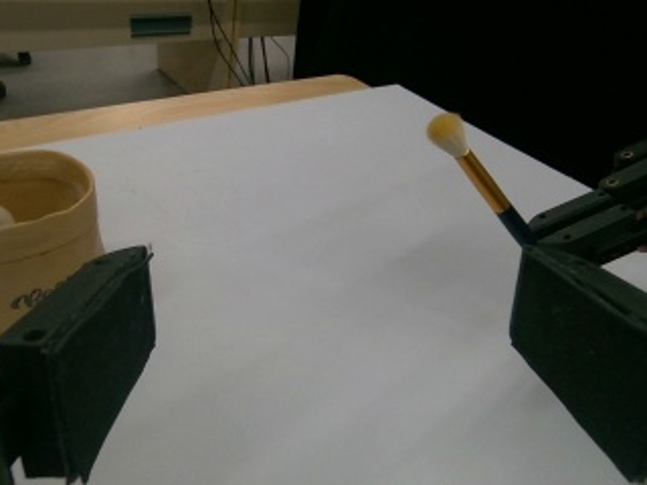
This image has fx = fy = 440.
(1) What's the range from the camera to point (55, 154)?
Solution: approximately 0.228 m
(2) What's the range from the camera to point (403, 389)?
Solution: approximately 0.256 m
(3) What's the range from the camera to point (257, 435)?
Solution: approximately 0.215 m
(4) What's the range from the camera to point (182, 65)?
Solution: approximately 1.813 m
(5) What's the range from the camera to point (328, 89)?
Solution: approximately 0.645 m
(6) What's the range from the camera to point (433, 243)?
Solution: approximately 0.373 m
